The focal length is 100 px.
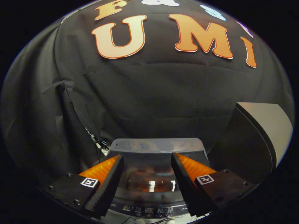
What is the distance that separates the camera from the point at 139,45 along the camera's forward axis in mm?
397

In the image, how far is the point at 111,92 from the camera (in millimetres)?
579

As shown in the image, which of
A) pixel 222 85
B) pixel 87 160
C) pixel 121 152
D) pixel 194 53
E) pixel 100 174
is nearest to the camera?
pixel 100 174

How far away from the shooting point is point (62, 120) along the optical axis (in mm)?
457

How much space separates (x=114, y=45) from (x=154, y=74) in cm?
29.3

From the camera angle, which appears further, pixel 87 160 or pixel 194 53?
pixel 87 160

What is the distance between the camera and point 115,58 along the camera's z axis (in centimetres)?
44.9

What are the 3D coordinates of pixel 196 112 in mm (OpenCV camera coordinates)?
(294, -3, 590)

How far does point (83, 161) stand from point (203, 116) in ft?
3.270

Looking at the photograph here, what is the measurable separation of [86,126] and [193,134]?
0.793 meters

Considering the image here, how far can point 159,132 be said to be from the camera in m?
0.718

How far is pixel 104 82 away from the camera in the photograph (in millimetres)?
544

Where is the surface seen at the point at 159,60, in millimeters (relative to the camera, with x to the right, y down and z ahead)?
(50, -288, 443)

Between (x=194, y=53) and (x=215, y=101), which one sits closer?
(x=194, y=53)

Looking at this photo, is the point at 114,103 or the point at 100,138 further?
the point at 100,138

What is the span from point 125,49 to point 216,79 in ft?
1.699

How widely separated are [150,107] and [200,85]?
1.067 feet

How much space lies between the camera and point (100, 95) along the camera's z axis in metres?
0.598

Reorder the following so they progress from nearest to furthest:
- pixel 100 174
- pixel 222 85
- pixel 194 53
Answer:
pixel 100 174, pixel 194 53, pixel 222 85

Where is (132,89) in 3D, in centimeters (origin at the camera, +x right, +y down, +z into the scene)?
(-9.3, -14.2, 55.6)

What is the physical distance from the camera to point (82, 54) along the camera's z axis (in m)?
0.427

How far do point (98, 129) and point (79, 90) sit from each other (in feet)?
1.219

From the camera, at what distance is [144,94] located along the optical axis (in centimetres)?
56.4
